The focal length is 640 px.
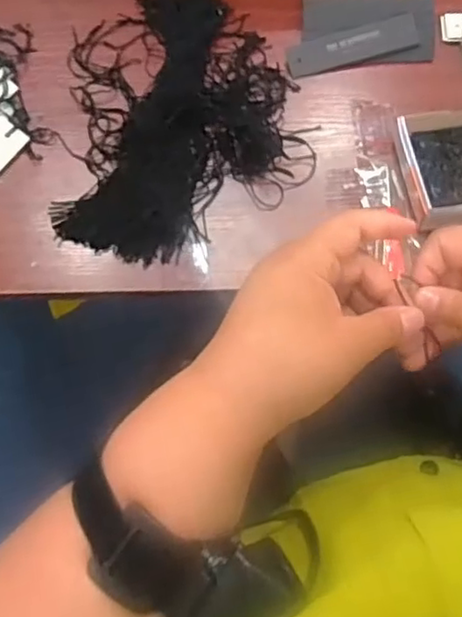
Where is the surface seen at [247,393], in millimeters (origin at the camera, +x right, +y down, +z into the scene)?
(8, 37, 296)

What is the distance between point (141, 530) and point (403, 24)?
497 mm

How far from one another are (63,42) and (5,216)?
19.8cm

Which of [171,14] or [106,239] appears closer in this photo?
[106,239]

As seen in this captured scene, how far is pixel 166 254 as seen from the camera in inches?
20.64

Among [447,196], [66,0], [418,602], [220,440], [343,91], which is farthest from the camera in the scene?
[66,0]

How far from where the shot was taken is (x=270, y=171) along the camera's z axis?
0.547 metres

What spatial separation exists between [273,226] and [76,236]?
0.537 ft

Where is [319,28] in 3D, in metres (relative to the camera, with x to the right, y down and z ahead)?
(0.086, -0.271, 0.582)

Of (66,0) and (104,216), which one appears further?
(66,0)

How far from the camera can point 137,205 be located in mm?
533

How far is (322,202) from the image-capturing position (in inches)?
20.98

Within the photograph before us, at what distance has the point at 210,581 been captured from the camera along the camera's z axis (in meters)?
0.308

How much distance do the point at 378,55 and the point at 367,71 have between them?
1.9 cm

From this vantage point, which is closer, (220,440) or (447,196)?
(220,440)

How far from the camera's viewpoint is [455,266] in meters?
0.337

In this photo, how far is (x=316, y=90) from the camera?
57.7 centimetres

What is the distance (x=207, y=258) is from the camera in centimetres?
52.4

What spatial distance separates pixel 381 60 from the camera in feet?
1.895

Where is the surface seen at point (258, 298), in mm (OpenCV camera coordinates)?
(14, -6, 306)

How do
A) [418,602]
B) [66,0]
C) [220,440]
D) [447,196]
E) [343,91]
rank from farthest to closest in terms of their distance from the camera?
1. [66,0]
2. [343,91]
3. [447,196]
4. [220,440]
5. [418,602]

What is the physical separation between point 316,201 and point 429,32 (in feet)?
0.696

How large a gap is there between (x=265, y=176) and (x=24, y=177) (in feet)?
0.694
